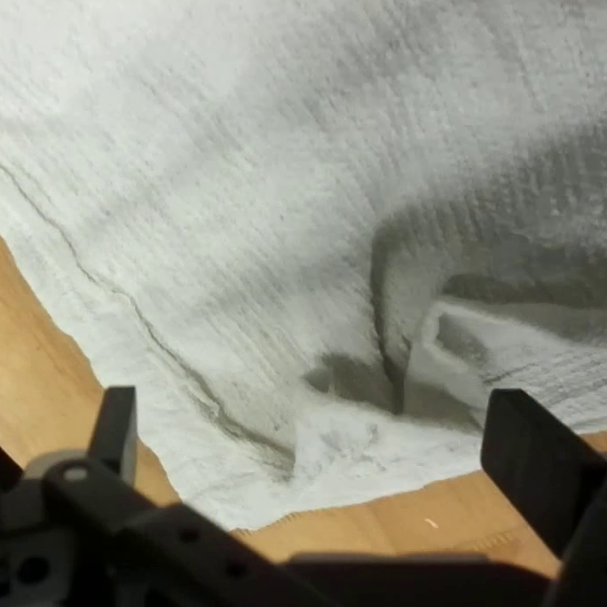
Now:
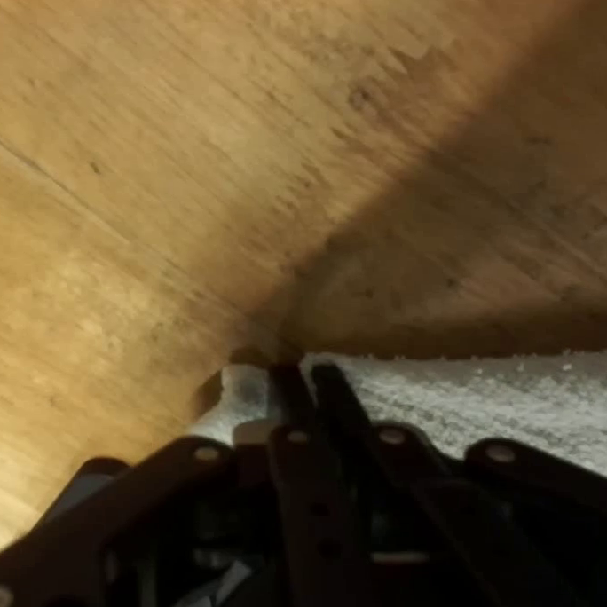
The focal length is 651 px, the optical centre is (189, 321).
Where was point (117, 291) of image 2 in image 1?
out of view
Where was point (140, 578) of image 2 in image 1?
on the gripper
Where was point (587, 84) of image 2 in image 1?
out of view
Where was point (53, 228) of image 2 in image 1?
out of view
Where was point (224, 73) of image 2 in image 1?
out of view
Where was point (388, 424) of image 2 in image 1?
on the gripper
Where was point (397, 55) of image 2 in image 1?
out of view
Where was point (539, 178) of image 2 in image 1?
out of view
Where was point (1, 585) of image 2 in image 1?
on the gripper
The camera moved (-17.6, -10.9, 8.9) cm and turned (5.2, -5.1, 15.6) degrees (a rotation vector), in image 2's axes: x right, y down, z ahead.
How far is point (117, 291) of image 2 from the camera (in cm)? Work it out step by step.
In image 1: out of view, so can't triangulate
Estimated depth ~ 17.7 cm
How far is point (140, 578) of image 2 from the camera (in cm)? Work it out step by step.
In image 1: it moves with the camera, so can't triangulate
Estimated depth ~ 10.4 cm
